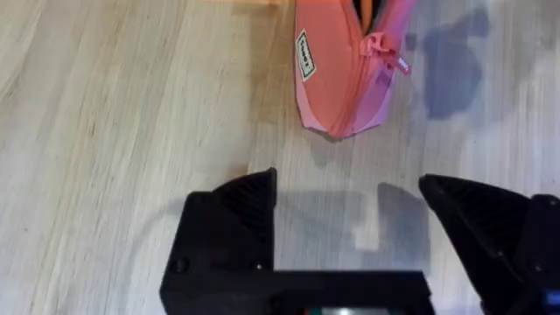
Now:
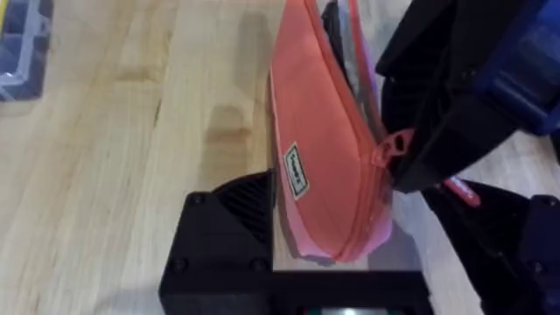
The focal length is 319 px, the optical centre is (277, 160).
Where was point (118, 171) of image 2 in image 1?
[156, 33]
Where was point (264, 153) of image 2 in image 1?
[288, 28]
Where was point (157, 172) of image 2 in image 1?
[189, 37]
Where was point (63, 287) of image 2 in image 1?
[112, 121]
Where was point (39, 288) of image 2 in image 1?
[95, 119]
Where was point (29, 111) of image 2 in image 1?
out of view
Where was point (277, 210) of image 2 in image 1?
[292, 82]
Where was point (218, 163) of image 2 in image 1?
[243, 34]
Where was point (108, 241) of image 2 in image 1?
[146, 90]
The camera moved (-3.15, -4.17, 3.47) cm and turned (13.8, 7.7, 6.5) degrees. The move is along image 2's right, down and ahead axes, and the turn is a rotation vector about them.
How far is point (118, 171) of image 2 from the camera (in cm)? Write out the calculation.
Same point in image 1: (156, 33)
Lens distortion: small
With the camera's turn undone = (156, 33) rotated by (-13.8, -7.7, -6.5) degrees = (103, 127)
Parallax in y = 127 − 171 = -44 px
Pixels from centre = 127 − 160 = -33 px
Depth = (focal length × move down − pixels from centre × move ahead) ÷ parallax = (319 × (-4.17) − (-33) × 3.47) ÷ (-44) = (-1330.23 − (-114.51)) ÷ (-44) = -1215.72 ÷ (-44) = 27.6 cm
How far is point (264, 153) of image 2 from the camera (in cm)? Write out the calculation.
Same point in image 1: (288, 28)
Lens distortion: small
With the camera's turn undone = (288, 28) rotated by (-13.8, -7.7, -6.5) degrees = (236, 113)
Parallax in y = 113 − 153 = -40 px
Pixels from centre = 113 − 160 = -47 px
Depth = (focal length × move down − pixels from centre × move ahead) ÷ parallax = (319 × (-4.17) − (-47) × 3.47) ÷ (-40) = (-1330.23 − (-163.09)) ÷ (-40) = -1167.14 ÷ (-40) = 29.2 cm
